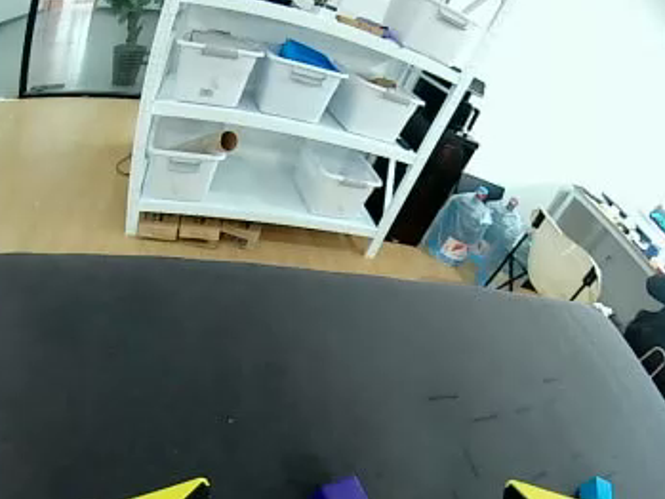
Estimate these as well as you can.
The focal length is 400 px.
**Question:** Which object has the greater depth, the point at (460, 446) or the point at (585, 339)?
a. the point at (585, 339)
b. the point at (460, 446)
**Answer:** a.

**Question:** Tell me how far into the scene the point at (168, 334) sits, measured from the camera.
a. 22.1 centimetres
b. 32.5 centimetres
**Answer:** b.

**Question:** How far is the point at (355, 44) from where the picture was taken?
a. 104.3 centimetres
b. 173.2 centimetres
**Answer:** b.

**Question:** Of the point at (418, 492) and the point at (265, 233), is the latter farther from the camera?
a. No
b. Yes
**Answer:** b.

